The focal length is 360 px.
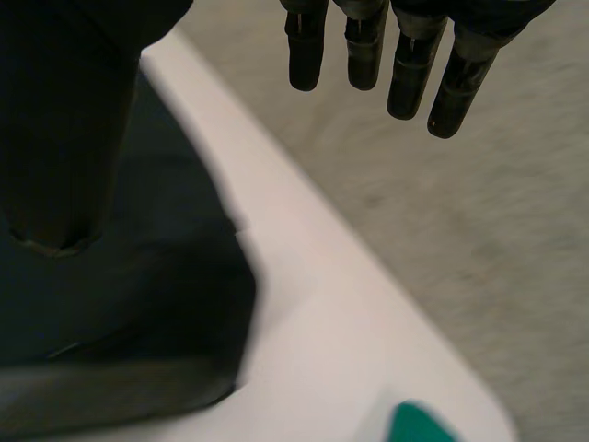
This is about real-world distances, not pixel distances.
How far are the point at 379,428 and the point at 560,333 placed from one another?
1.174 feet

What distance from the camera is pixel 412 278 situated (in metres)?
0.642

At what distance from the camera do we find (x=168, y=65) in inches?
26.35

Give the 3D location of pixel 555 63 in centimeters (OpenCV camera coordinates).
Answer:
(36.3, -21.3, 49.3)

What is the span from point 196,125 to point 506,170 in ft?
1.585

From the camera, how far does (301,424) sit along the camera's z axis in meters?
0.333

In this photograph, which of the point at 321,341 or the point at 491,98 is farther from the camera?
the point at 491,98

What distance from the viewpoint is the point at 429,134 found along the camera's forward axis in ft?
1.912

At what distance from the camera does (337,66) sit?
628 mm

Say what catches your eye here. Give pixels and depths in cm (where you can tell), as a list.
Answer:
- green cloth [419,426]: 38.2 cm
- garment [139,305]

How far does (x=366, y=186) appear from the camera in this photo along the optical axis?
64.6 cm

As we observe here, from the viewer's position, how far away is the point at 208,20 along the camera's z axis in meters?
0.726

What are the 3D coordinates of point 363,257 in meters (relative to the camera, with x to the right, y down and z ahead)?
(0.132, 0.073, 0.670)

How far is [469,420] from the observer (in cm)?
54.1

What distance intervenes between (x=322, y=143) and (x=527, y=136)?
0.322 m

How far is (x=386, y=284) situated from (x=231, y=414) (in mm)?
430

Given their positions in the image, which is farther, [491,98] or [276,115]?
[276,115]

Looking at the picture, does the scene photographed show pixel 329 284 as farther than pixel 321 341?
Yes
